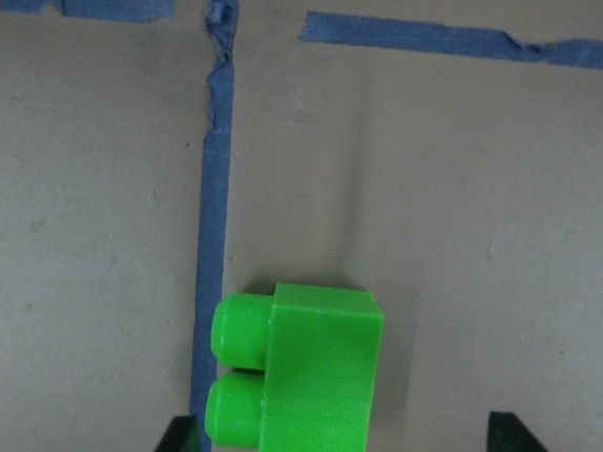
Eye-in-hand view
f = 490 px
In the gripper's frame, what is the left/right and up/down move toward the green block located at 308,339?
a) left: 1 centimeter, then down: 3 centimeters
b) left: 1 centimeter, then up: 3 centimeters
b
